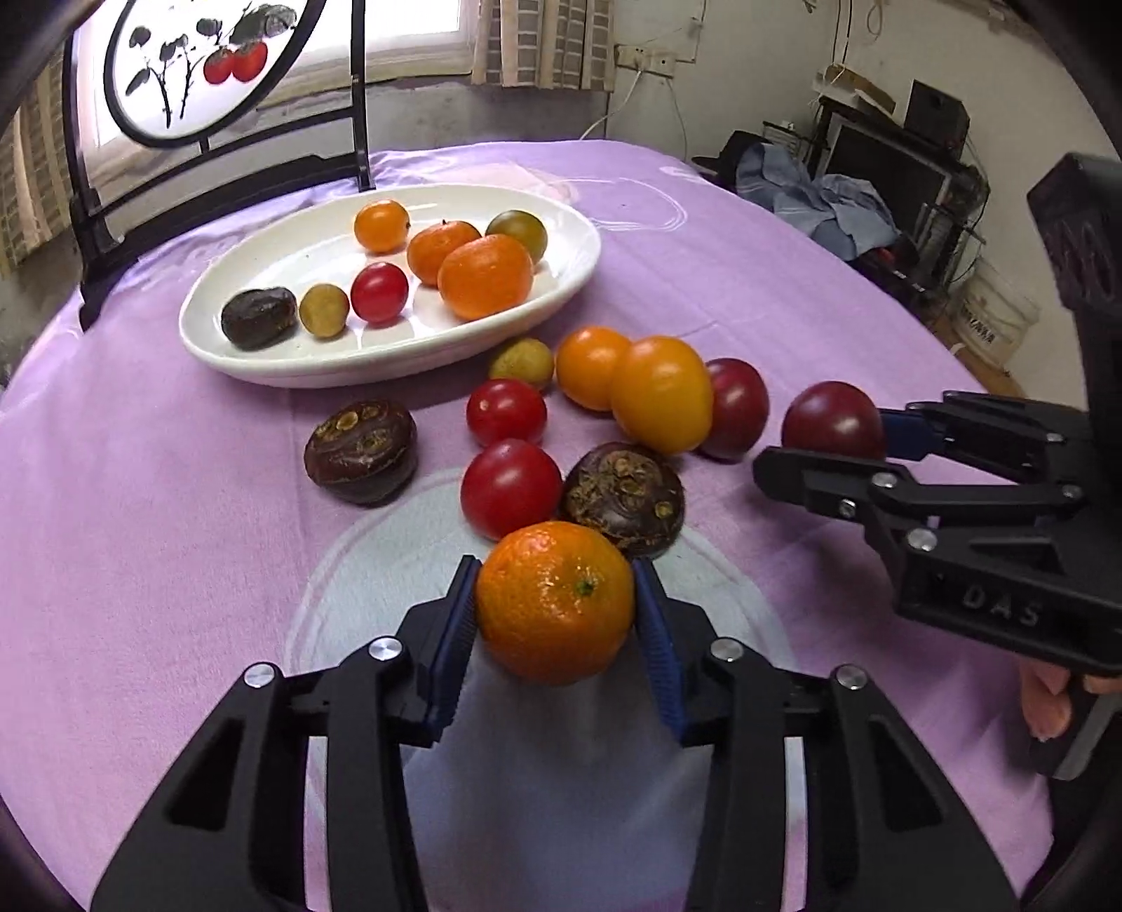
**Question:** After the wrist spins the camera half a turn around its viewing axis, where would the dark wrinkled fruit near (259, 318) be relative to the dark rough fruit near (625, 492): right or left?
**Answer:** right

**Question:** If a scanner bar swept this photo starting at its right side, which would it pass over later, the orange near (555, 590) or the dark wrinkled fruit near (259, 318)?
**Answer:** the dark wrinkled fruit

**Question:** If the camera pans steadily, which direction, right or left, makes the white plate near (306, 248) drop out of view soonest?
**Answer:** right

